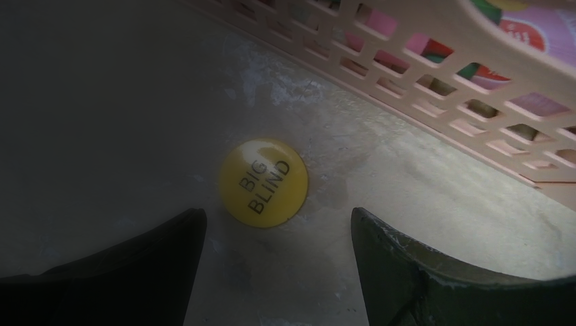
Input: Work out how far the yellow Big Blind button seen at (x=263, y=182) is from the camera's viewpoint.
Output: Around 16.2 centimetres.
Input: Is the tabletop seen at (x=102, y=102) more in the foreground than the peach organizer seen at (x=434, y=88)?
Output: No.
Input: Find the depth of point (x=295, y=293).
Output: Around 16.4 centimetres.
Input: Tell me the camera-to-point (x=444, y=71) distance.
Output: Around 10.6 centimetres.
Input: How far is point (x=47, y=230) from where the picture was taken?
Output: Around 17.1 centimetres.
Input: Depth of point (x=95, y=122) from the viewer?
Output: Around 17.3 centimetres.
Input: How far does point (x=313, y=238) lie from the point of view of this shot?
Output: Around 16.5 centimetres.
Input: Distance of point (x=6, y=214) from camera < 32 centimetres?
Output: Yes.
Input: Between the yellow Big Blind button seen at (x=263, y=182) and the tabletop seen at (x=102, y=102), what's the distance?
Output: Around 10.9 centimetres.
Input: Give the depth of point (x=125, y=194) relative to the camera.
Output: Around 17.0 centimetres.
